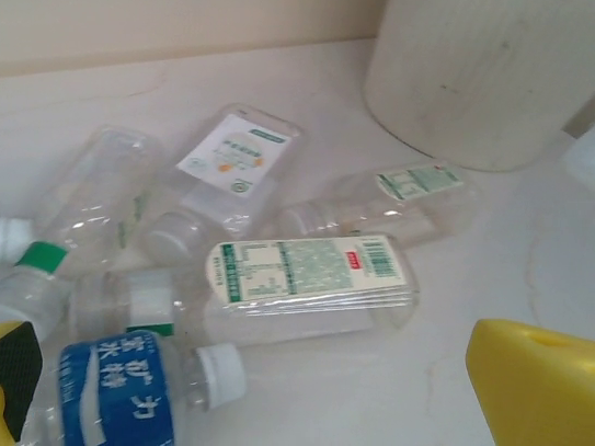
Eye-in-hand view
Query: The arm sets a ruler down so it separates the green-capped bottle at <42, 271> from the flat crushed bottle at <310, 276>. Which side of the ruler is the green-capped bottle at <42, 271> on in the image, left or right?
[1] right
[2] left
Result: [2] left
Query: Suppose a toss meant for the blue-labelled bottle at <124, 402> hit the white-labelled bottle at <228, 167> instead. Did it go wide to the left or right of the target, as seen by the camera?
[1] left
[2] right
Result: [2] right
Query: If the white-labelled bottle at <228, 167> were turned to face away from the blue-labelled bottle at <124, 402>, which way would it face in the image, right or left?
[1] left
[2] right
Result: [2] right
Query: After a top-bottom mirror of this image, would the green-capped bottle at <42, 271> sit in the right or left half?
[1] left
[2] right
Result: [1] left
